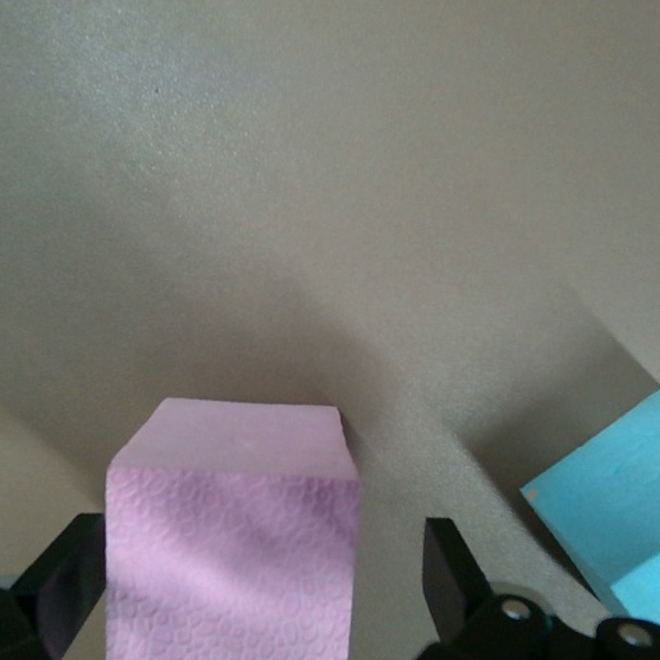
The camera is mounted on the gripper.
[request] In 3D, how far are the fingertips from the light blue block located at (639, 504) (meters)?
[reply] about 0.108 meters
[request] What left-right and up-down translation of the end effector aligns it with the deeper pink block located at (231, 497), leaving depth alone (meters)?
[reply] 0.005 meters left, 0.030 meters up
[request] I'd like the distance from the camera to the deeper pink block located at (231, 497). Answer in meters.
[reply] about 0.122 meters
